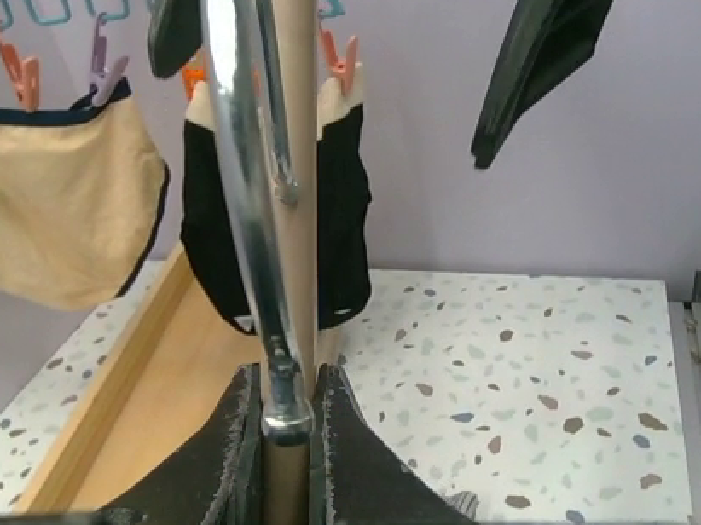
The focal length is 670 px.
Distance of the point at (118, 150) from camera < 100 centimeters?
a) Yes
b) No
a)
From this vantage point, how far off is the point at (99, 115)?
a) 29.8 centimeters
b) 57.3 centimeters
b)
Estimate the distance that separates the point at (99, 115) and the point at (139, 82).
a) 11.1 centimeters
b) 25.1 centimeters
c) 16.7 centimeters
b)
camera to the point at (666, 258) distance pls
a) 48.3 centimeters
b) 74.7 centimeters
b)
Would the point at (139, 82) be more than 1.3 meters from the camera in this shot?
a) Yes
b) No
b)
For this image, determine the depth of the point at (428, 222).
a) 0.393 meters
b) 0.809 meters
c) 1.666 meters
b)
